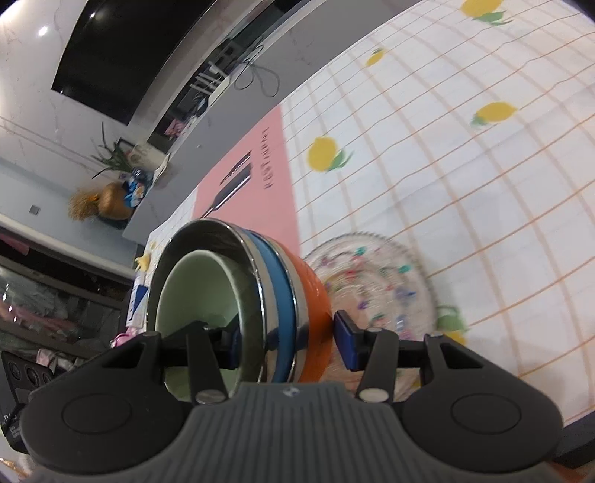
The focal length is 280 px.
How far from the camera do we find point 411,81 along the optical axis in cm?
26.9

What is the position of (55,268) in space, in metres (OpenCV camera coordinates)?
(-2.239, 0.163, 1.922)

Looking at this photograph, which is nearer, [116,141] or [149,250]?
[149,250]

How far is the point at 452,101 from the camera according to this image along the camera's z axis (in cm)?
22.1

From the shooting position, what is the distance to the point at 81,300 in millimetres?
2021

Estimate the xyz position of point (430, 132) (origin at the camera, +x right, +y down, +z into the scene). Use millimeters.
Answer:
(135, -116, 233)

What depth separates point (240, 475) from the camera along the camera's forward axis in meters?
0.034

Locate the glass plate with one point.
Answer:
[387,286]

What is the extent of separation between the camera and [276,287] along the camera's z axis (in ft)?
0.375

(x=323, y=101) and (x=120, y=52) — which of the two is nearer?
(x=323, y=101)

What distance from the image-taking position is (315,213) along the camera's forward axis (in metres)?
0.314

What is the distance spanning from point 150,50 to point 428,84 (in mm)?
1575

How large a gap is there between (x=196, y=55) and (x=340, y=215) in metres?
1.610

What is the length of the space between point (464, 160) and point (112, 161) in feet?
7.132

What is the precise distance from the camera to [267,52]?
1122 mm

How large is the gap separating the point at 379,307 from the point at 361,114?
24.2cm

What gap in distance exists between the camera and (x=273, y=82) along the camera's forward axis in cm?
126.6

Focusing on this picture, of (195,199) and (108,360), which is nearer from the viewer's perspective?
(108,360)
